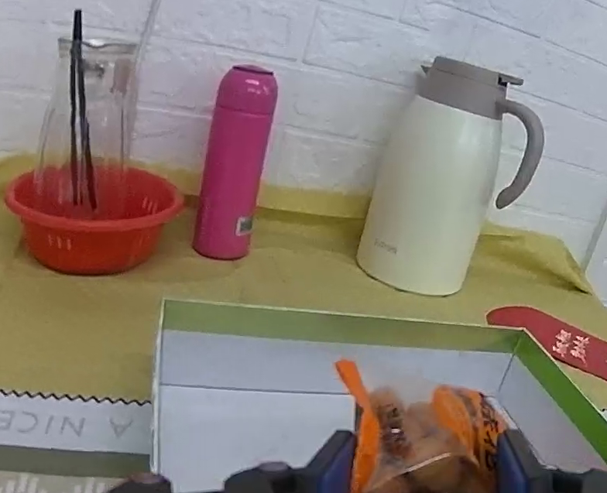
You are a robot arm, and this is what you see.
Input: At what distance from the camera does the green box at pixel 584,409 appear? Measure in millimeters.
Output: 351 millimeters
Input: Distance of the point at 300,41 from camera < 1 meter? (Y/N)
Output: Y
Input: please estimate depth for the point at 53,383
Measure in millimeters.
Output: 375 millimeters
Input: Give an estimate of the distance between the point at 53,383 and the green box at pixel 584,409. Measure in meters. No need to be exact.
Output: 0.37 meters
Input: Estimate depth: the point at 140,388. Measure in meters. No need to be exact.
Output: 0.39 meters
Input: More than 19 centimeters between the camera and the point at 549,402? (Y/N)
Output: Y
